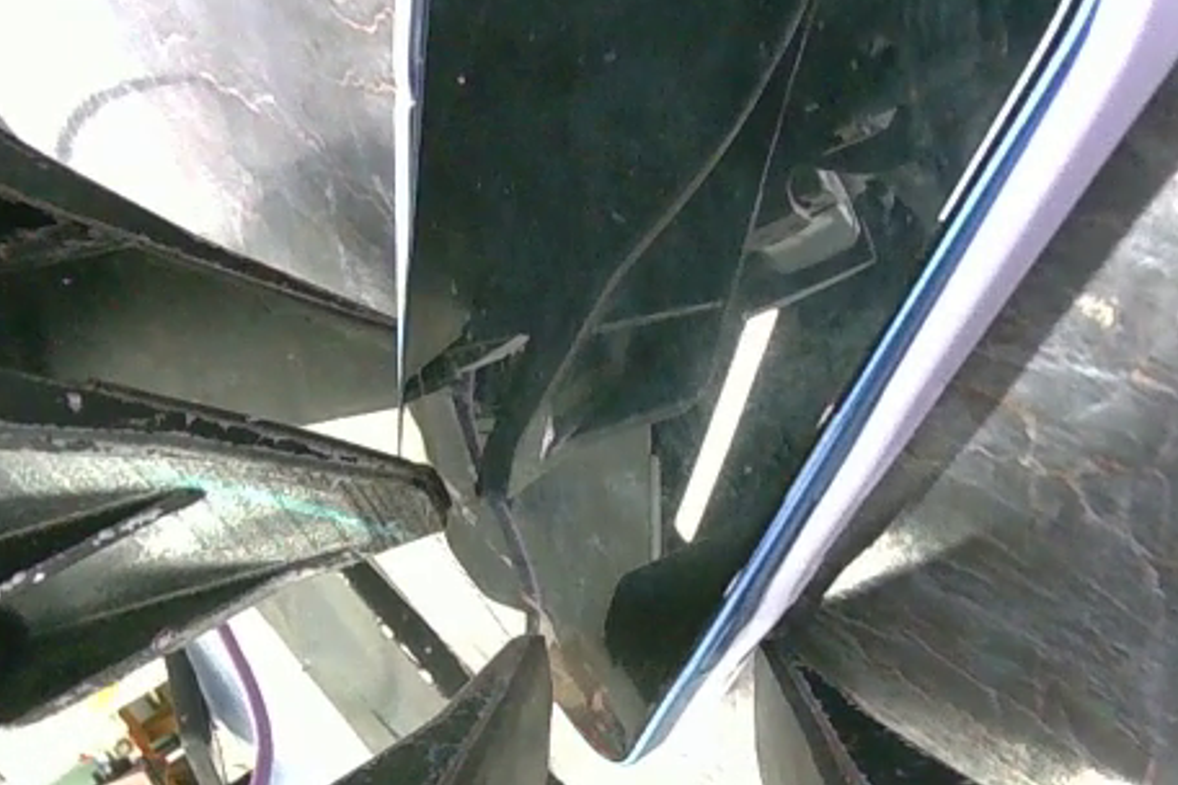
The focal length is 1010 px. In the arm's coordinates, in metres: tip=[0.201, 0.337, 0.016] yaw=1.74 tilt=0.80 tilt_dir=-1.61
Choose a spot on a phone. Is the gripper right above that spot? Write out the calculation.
Phone: pixel (944, 58)
Where the gripper would land: (658, 660)
Gap right in the image ≈ 0.032 m
Gap up in the image ≈ 0.091 m
Image right, in the arm's axes = (cos(yaw), sin(yaw)) = (cos(1.74), sin(1.74)) = (-0.168, 0.986)
Image up, in the arm's axes = (-sin(yaw), cos(yaw)) = (-0.986, -0.168)
Move = gap right × image right + gap up × image up = 0.032 × (-0.168, 0.986) + 0.091 × (-0.986, -0.168) = (-0.095, 0.016) m
Goal = tip + move = (0.201, 0.337) + (-0.095, 0.016) = (0.106, 0.353) m
Distance to move = √((-0.095)² + 0.016²) = 0.096 m
Lined up (within 0.02 m)? 0.096 ≥ 0.02, so no
